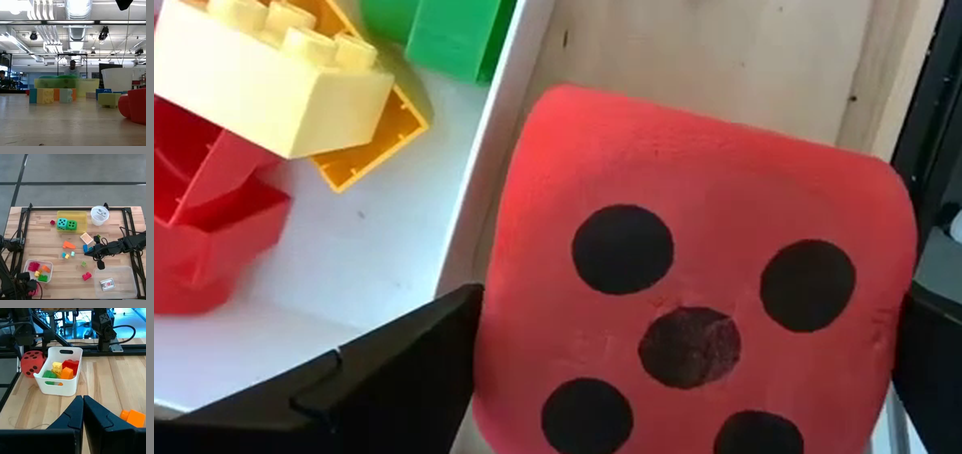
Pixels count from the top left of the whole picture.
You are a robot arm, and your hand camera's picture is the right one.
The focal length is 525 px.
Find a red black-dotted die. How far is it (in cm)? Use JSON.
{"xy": [694, 338], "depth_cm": 8.5}
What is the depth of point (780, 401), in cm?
8.7
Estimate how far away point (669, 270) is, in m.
0.084
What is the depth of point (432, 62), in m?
0.115
